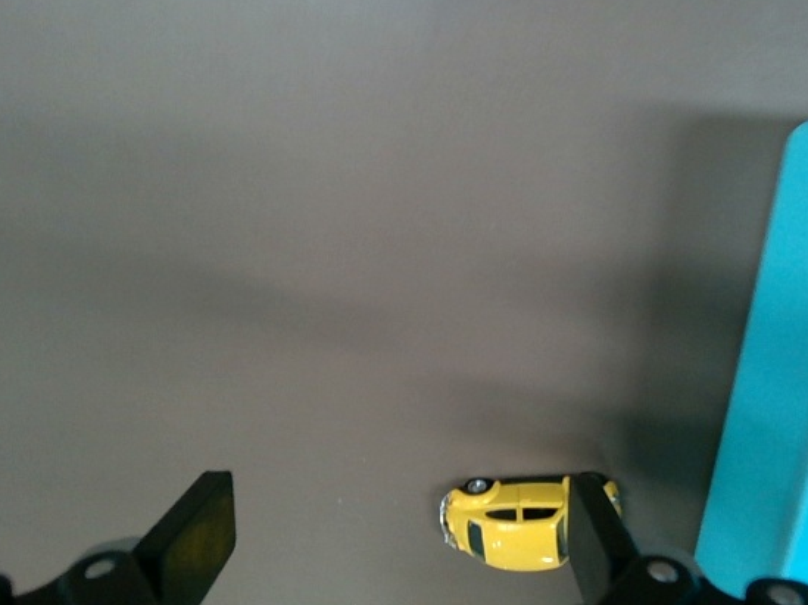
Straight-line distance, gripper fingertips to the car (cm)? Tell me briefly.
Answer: Distance from the fingertips to the car: 18.6 cm.
